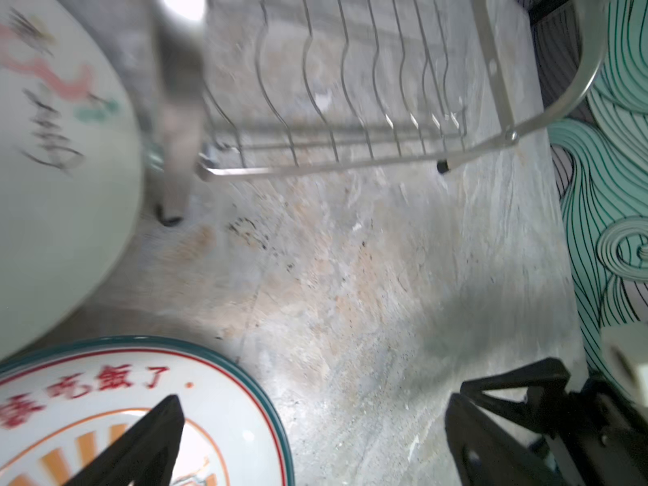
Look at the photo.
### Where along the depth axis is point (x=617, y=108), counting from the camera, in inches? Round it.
Approx. 22 inches.

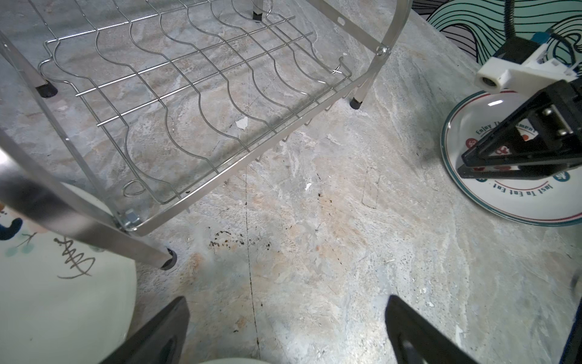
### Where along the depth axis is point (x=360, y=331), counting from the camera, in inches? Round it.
Approx. 7 inches.

